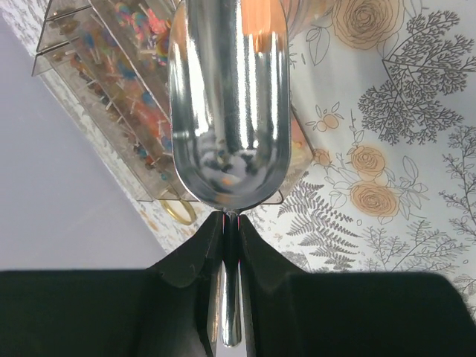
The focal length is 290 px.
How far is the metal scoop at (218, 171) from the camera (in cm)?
14.2
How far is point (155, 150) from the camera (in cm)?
44.3
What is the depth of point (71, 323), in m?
0.030
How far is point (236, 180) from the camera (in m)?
0.139
